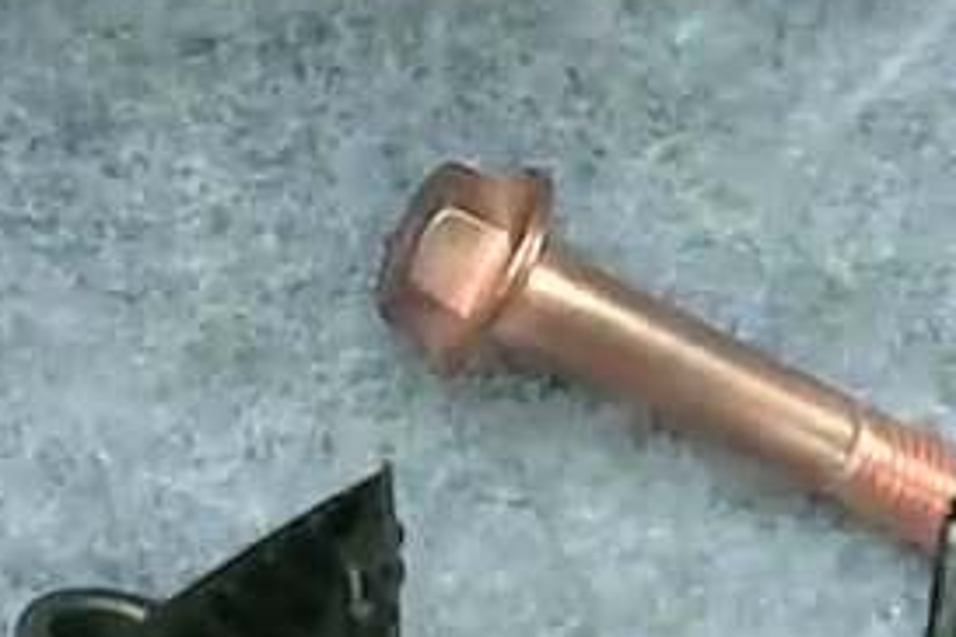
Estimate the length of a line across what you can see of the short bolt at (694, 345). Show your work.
Actual span ≈ 5.8 cm
Edge pixels: (393, 232), (946, 441)
Span in pixels = √((946 − 393)² + (441 − 232)²) = 591 px
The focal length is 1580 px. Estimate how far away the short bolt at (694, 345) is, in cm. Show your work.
Depth = focal length × actual span / span in pixels = 1580 × 5.8 / 591 = 15.5 cm
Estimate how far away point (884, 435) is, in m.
0.151
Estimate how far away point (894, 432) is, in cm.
15.2
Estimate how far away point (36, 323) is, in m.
0.149
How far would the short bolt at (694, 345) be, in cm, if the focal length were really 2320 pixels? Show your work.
Depth = focal length × actual span / span in pixels = 2320 × 5.8 / 591 = 22.8 cm
